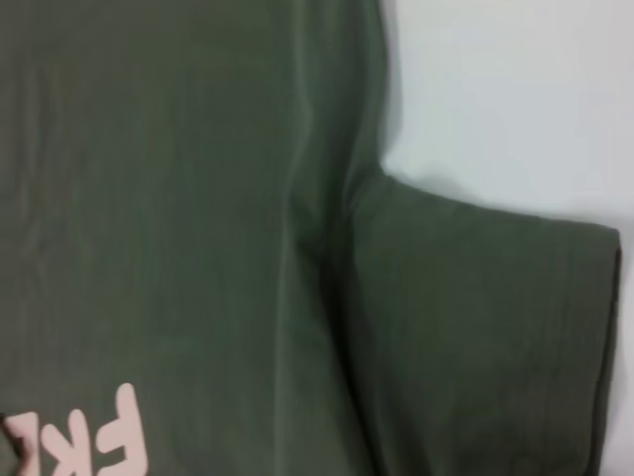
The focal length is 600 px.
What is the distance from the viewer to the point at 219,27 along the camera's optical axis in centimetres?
31.1

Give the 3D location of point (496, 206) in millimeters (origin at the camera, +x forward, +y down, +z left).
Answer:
(214, -12, -62)

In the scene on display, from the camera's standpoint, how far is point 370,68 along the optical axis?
249 millimetres

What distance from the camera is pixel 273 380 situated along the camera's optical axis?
0.813ft

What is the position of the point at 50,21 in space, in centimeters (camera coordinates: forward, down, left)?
(39.9, -14.4, 18.0)

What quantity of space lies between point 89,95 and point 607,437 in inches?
12.59

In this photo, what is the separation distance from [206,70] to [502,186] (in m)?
0.170

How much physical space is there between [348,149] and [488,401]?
107 millimetres

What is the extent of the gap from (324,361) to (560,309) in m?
0.081

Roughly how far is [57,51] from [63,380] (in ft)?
0.684

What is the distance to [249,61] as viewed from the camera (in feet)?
0.966

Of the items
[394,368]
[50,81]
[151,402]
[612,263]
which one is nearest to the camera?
[612,263]

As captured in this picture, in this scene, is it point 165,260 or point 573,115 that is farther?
point 165,260

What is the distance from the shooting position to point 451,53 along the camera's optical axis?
23.7 cm

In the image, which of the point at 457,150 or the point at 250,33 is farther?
the point at 250,33

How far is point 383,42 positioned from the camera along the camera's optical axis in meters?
0.255

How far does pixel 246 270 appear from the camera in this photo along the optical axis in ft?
0.880

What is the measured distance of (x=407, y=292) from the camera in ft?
0.727

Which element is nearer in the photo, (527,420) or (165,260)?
(527,420)

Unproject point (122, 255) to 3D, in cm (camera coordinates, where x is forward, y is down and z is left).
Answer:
(31.5, 0.8, 10.5)

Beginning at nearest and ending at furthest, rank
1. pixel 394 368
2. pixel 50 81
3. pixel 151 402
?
pixel 394 368
pixel 151 402
pixel 50 81

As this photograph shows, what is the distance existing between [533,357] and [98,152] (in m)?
0.260

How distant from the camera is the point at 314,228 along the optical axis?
23.1 centimetres
